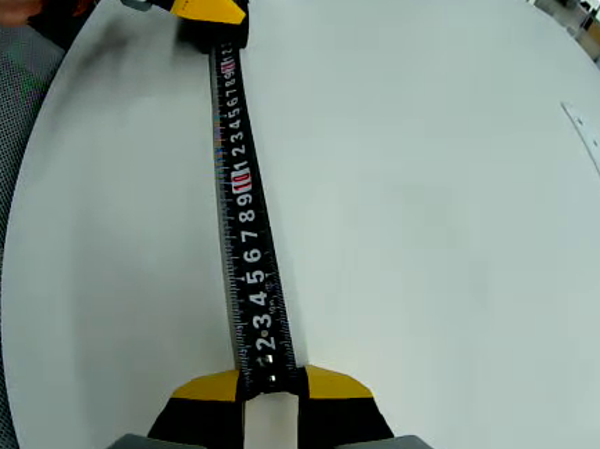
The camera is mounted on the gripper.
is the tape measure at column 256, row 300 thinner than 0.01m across No.
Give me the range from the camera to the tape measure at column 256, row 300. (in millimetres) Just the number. 117
